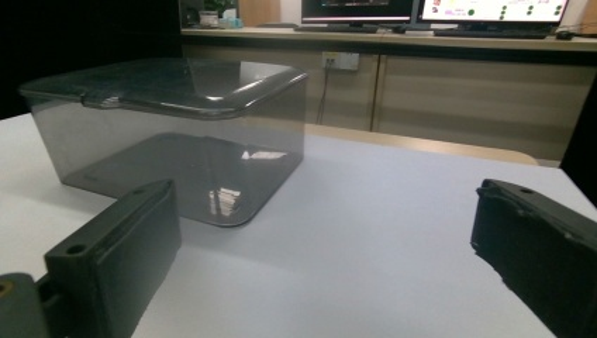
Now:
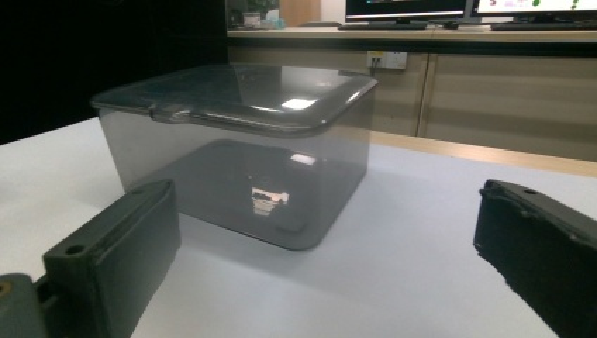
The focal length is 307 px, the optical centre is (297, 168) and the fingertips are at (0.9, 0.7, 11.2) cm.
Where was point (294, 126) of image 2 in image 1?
[219, 108]
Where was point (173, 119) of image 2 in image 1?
[104, 104]
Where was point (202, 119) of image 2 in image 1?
[132, 104]
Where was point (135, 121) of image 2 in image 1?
[67, 109]
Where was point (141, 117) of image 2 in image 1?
[73, 105]
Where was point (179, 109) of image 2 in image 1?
[109, 95]
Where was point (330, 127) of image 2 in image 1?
[255, 111]
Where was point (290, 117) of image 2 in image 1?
[216, 101]
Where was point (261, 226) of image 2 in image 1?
[194, 206]
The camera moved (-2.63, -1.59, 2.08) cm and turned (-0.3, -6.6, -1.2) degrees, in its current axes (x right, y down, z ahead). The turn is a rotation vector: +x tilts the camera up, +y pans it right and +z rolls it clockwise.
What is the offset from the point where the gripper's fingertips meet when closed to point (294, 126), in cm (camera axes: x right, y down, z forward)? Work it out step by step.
Same point in image 1: (219, 108)
Lens distortion: small
Corrected for the turn = (219, 108) rotated by (0.3, 6.6, 1.2) degrees = (257, 106)
Disparity in x = 257 − 294 = -37 px
Pixels from centre = 257 − 297 = -40 px
Depth = (focal length × move right − pixels from centre × move ahead) / disparity = (307 × (-2.63) − (-40) × 2.08) / (-37) = (-807.41 − (-83.2)) / (-37) = -724.21 / (-37) = 19.6 cm
Right of the camera = (x − centre x) × depth / focal length = (294 − 297) × 19.6 / 307 = -0.2 cm
Down from the camera = (y − centre y) × depth / focal length = (126 − 168) × 19.6 / 307 = -2.7 cm
From the fingertips = (right, down, depth) − fingertips = (-0.2, -2.7, 19.6) − (0.9, 0.7, 11.2) = (-1.1, -3.4, 8.4) cm
Would closing now pinch that exact spot? no
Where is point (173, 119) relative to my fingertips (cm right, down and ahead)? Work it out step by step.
Same point in image 1: (104, 104)
Lens distortion: small
Corrected for the turn = (104, 104) rotated by (0.3, 6.6, 1.2) degrees = (151, 103)
Disparity in x = 151 − 173 = -22 px
Pixels from centre = 151 − 297 = -146 px
Depth = (focal length × move right − pixels from centre × move ahead) / disparity = (307 × (-2.63) − (-146) × 2.08) / (-22) = (-807.41 − (-303.68)) / (-22) = -503.73 / (-22) = 22.9 cm
Right of the camera = (x − centre x) × depth / focal length = (173 − 297) × 22.9 / 307 = -9.2 cm
Down from the camera = (y − centre y) × depth / focal length = (119 − 168) × 22.9 / 307 = -3.7 cm
From the fingertips = (right, down, depth) − fingertips = (-9.2, -3.7, 22.9) − (0.9, 0.7, 11.2) = (-10.1, -4.4, 11.7) cm
Would closing now pinch that exact spot? no
